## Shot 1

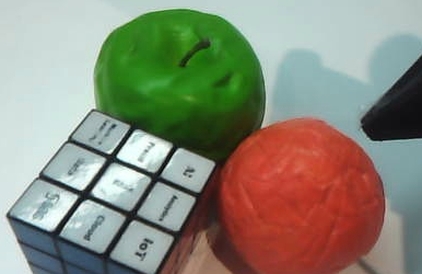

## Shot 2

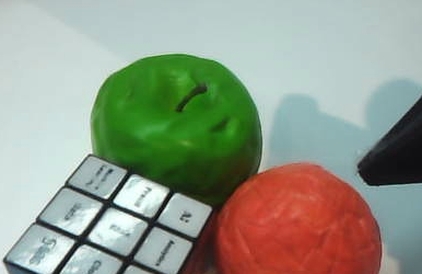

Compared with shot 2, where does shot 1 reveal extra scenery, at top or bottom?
bottom
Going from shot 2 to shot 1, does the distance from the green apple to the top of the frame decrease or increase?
decrease
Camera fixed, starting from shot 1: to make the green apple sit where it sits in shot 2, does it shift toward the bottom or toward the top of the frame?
toward the bottom
